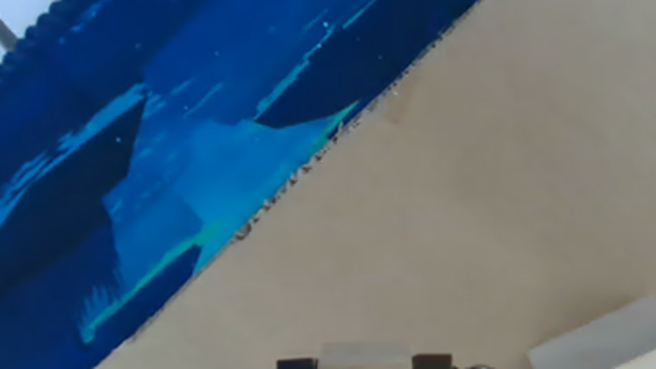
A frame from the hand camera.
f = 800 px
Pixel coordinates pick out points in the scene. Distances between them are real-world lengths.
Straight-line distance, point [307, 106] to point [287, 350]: 0.11 m.
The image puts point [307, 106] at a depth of 0.36 m.
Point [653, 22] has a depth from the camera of 0.34 m.
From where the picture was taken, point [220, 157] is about 0.36 m away.
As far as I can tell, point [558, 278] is 0.35 m from the camera.
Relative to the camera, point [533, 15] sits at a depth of 0.34 m.
